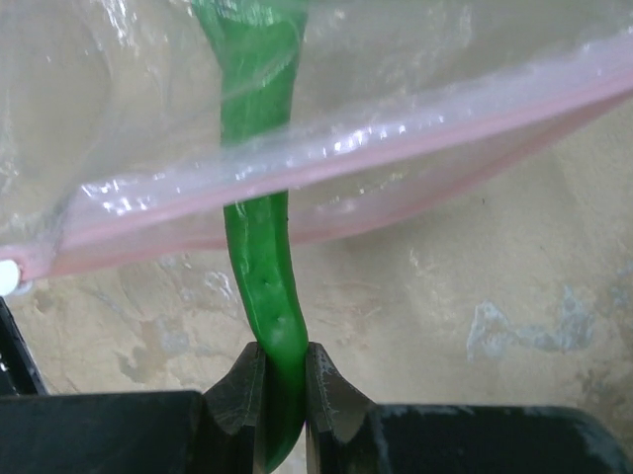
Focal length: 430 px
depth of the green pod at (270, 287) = 5.0 inches
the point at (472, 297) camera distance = 8.4 inches
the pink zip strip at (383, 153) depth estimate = 4.3 inches
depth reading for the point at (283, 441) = 4.7 inches
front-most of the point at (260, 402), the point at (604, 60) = the point at (260, 402)
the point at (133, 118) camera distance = 8.5 inches
